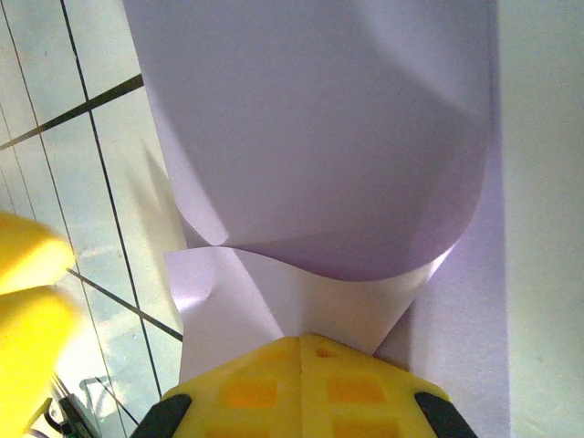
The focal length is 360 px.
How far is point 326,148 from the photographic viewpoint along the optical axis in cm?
7.3

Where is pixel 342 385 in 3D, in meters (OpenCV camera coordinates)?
(0.010, 0.031, 0.069)

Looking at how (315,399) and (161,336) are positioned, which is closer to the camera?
(315,399)

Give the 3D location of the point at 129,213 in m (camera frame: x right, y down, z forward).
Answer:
(-0.071, -0.004, 0.156)

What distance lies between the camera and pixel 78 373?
0.366m

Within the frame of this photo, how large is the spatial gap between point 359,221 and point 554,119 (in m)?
0.035

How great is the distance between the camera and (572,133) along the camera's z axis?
0.045 metres

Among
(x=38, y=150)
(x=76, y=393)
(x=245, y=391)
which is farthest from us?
(x=76, y=393)

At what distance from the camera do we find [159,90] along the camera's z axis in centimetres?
11.2

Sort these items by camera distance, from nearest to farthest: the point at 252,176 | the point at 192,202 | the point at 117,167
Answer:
the point at 252,176 < the point at 192,202 < the point at 117,167

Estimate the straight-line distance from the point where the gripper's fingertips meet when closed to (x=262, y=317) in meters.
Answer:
0.015

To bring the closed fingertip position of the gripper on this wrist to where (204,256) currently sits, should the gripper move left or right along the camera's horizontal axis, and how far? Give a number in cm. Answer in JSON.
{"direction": "left", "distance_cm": 2.9}

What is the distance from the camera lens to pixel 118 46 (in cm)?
12.4

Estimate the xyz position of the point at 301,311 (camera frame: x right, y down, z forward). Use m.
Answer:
(0.002, 0.022, 0.090)

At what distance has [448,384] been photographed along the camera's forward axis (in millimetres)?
67

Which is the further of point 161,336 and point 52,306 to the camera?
point 161,336

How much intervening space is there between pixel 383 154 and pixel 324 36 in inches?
0.98

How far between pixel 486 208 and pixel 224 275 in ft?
0.247

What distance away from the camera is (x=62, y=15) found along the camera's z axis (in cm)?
15.1

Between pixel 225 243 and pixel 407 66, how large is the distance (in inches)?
2.73

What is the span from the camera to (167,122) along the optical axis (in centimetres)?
11.3

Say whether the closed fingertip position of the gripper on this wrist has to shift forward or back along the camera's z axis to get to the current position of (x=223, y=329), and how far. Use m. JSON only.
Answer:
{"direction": "forward", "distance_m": 0.024}

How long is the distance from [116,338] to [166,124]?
16.9cm

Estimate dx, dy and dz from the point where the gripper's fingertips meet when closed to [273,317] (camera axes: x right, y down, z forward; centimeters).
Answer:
(-0.7, -0.9, 0.5)

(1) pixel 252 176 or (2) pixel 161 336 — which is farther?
(2) pixel 161 336

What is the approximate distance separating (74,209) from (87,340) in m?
0.132

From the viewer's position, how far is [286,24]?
7.2 cm
